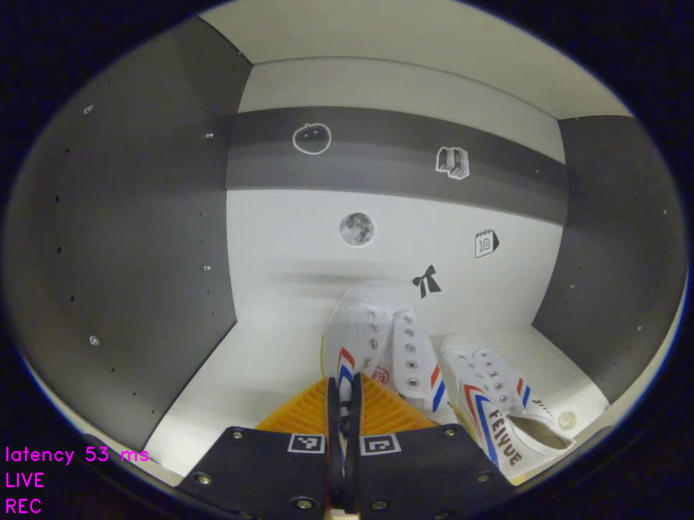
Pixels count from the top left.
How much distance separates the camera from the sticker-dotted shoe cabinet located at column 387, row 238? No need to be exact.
11 inches
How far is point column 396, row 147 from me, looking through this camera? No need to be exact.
9 inches
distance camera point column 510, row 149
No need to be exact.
9 inches
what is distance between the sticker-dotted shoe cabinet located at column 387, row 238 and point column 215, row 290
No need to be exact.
9 inches
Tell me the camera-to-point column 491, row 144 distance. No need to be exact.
9 inches
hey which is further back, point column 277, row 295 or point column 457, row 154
Point column 277, row 295
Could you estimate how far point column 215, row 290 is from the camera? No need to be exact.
10 inches
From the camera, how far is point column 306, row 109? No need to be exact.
9 inches
